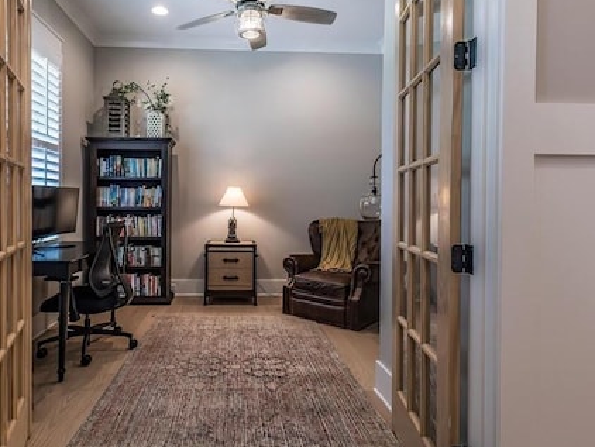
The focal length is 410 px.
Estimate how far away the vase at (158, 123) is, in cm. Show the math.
Endpoints: (157, 109), (157, 138)
Physical size ≈ 30.7 cm
Apparent size = 138 − 109 = 29 px
Distance = focal length × physical size / apparent size = 410 × 30.7 / 29 = 434.0 cm
